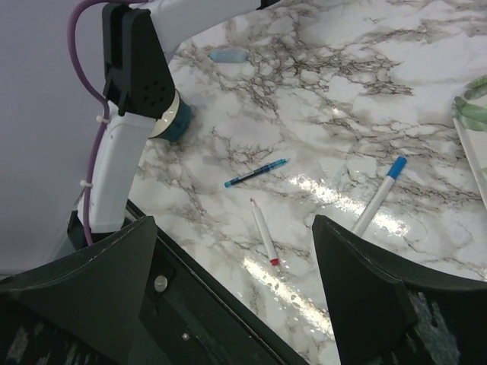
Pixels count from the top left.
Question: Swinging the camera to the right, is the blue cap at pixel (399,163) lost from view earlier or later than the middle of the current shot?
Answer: later

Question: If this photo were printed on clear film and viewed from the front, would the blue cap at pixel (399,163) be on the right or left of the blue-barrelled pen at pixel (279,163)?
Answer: right

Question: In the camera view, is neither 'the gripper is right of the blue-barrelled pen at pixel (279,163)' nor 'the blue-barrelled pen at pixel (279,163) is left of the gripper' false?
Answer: no

